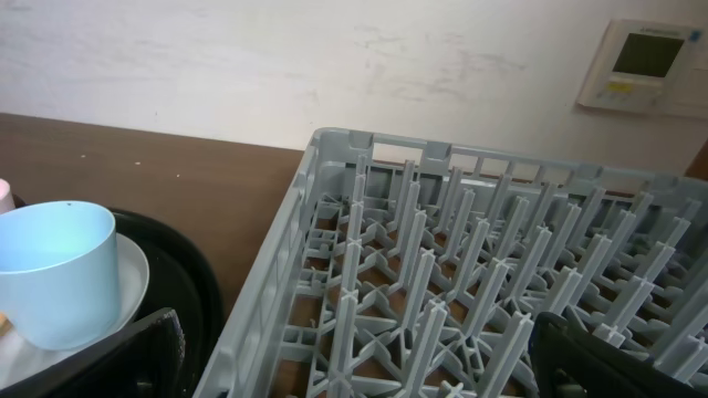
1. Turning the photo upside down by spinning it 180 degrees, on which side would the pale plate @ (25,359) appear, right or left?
right
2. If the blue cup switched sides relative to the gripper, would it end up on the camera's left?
no
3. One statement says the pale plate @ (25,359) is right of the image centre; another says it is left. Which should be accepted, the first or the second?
the second
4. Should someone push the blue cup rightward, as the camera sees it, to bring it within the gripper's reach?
yes
